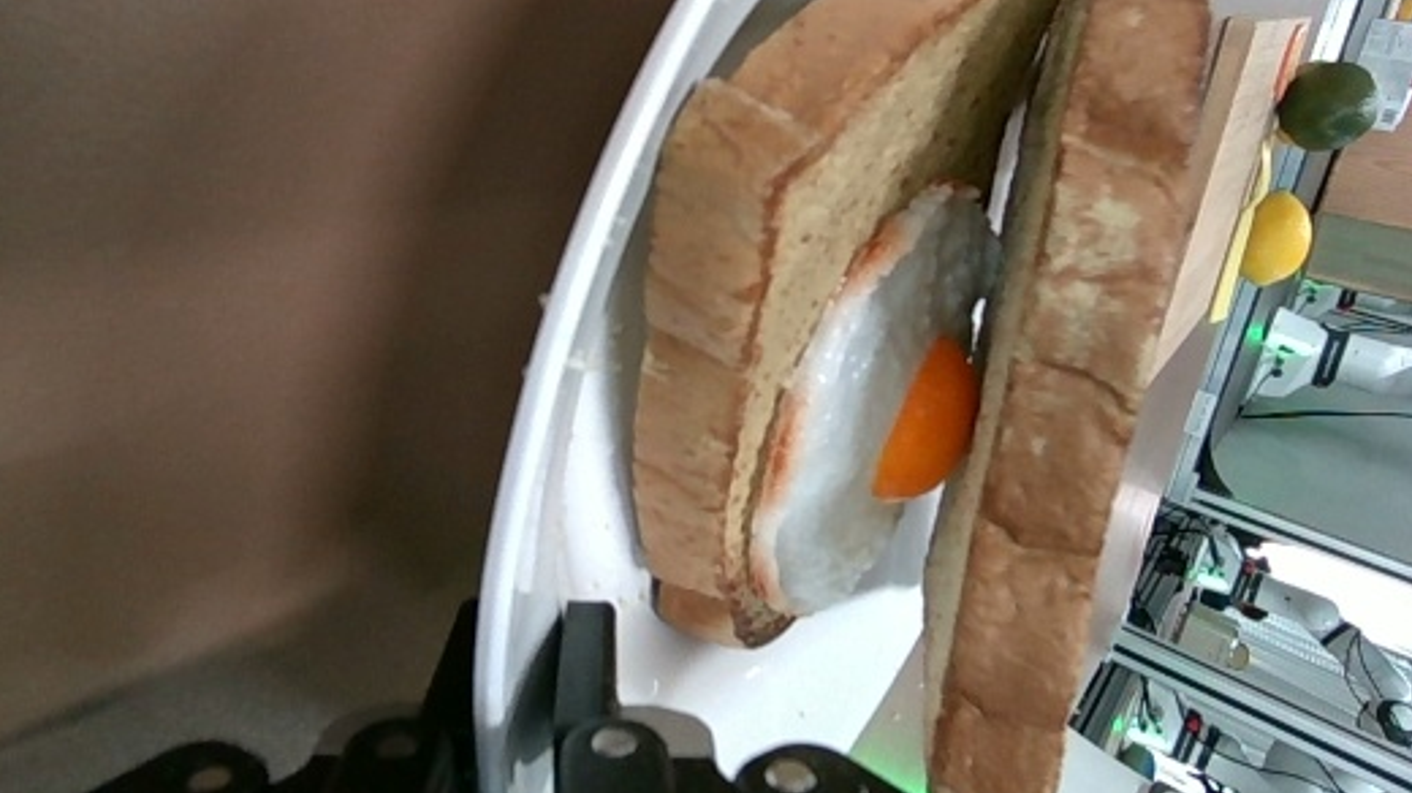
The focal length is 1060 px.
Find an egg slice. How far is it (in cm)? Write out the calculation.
Position in the image: (875, 416)
Opposite edges: (785, 610), (979, 206)
Size in pixels = √((979 − 785)² + (610 − 206)²) = 448 px
Physical size ≈ 7.8 cm
Depth = focal length × physical size / size in pixels = 1060 × 7.8 / 448 = 18.5 cm
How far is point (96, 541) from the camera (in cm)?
10.9
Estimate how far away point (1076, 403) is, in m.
0.15
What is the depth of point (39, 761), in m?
0.11
